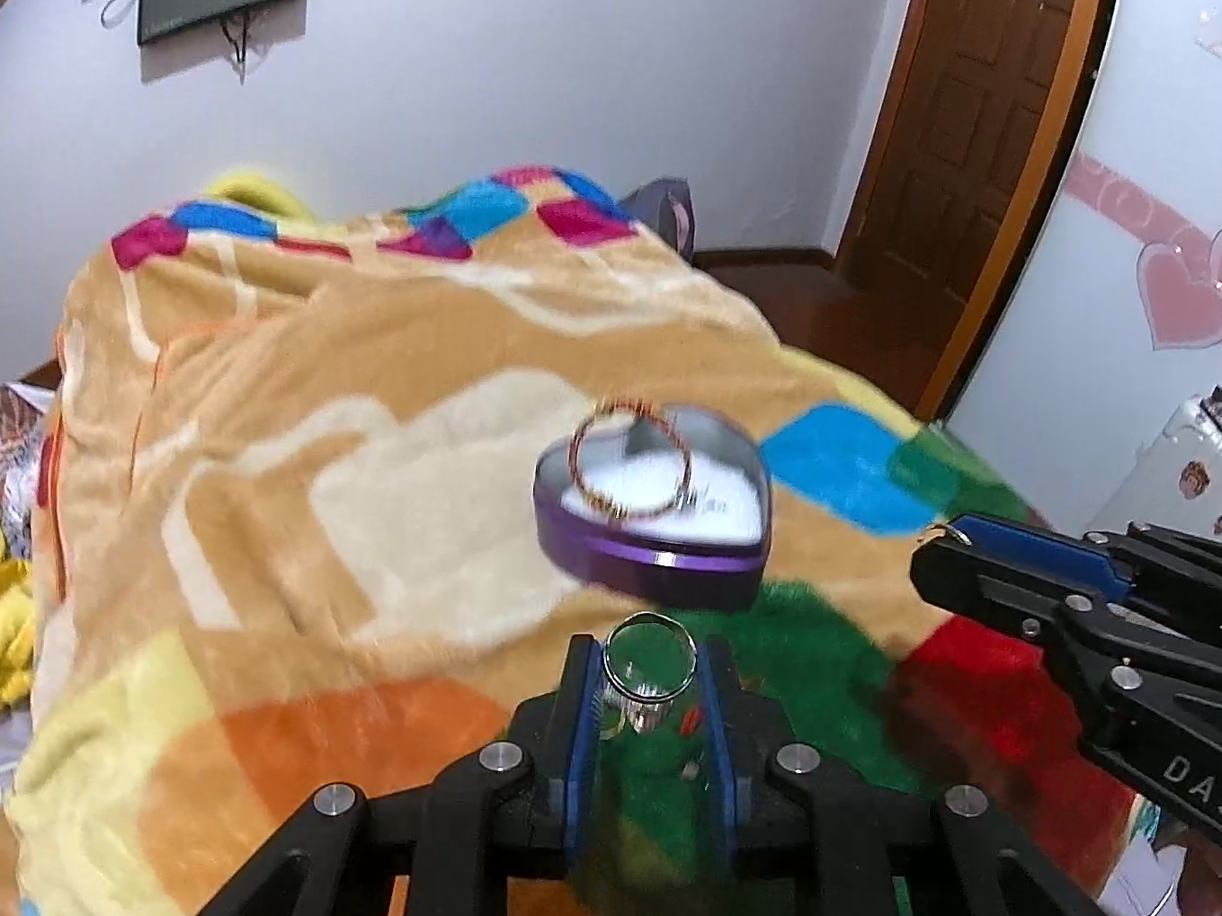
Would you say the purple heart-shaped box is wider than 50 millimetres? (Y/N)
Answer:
Y
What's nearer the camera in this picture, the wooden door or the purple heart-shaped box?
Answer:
The purple heart-shaped box
